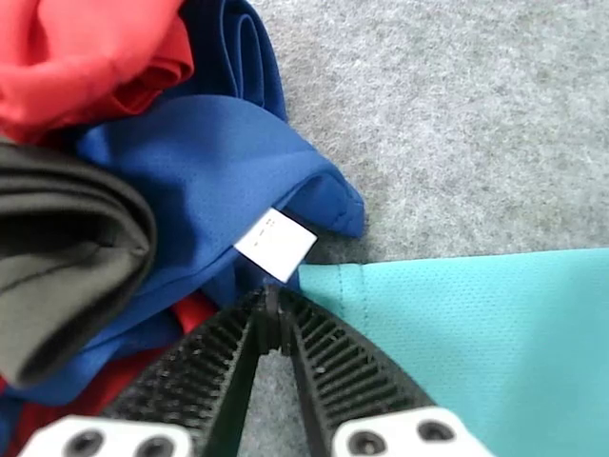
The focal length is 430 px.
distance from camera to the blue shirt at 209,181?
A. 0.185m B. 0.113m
B.
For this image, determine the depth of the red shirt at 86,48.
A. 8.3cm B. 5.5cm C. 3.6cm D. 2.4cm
A.
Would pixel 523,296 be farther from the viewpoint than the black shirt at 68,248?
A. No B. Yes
B.
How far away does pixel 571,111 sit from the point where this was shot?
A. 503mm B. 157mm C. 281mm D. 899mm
B.
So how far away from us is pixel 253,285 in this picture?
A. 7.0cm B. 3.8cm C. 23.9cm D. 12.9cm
D.
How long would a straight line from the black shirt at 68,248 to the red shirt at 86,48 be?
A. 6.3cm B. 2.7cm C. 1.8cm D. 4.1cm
D.
